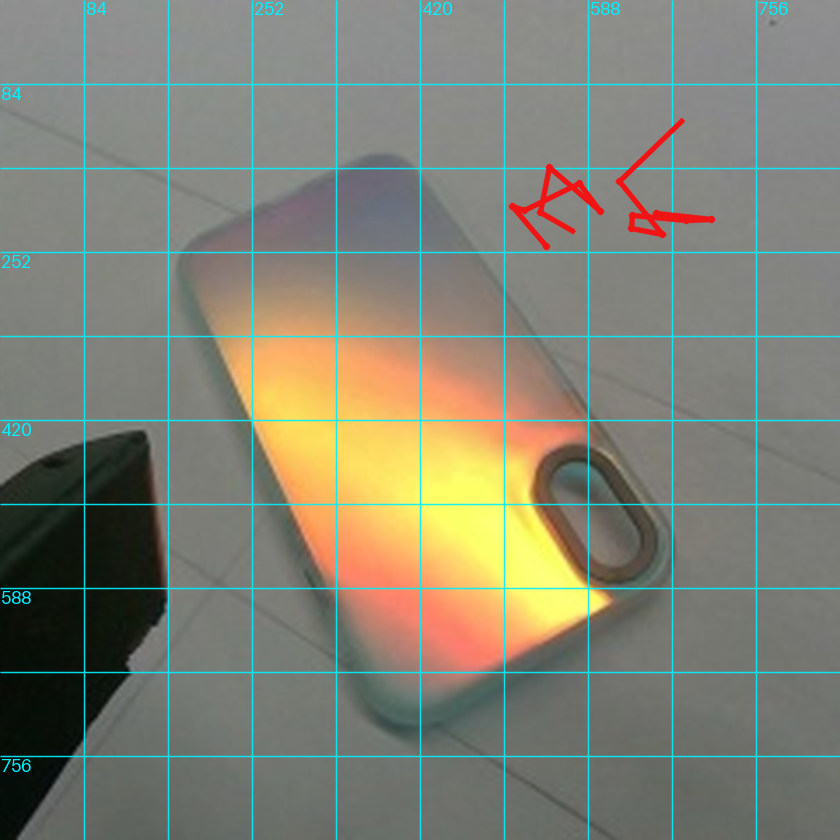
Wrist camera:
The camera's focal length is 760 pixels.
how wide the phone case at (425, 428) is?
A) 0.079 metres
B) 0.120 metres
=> A
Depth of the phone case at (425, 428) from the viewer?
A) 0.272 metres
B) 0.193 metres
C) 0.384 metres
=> B
